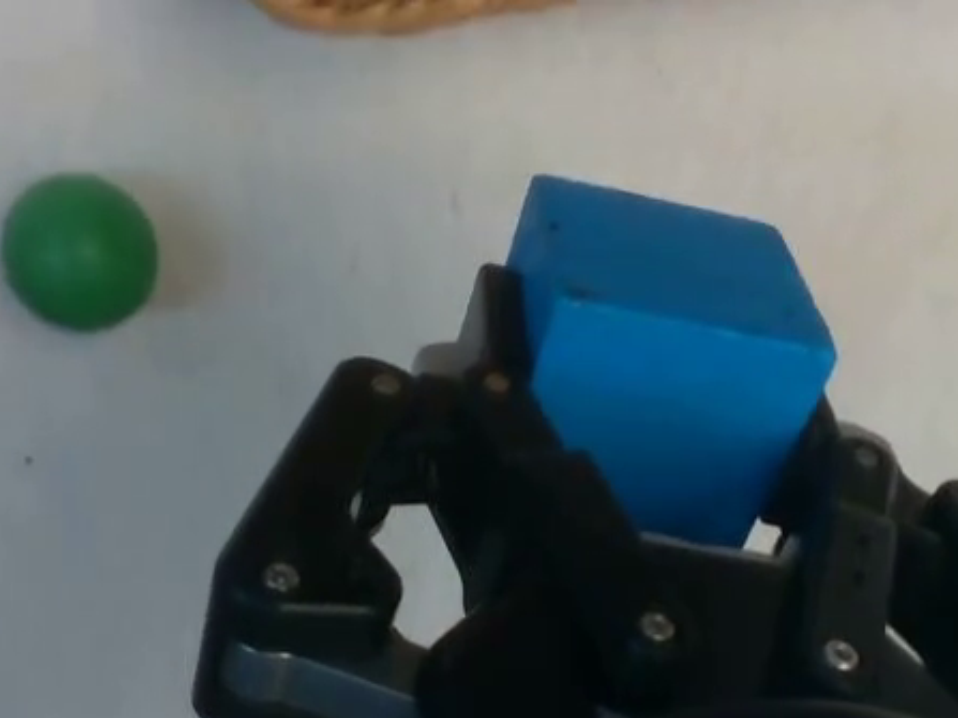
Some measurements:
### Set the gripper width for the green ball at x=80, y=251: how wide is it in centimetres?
That'd be about 4.2cm.

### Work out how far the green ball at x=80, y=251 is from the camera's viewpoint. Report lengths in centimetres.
36.5cm from the camera.

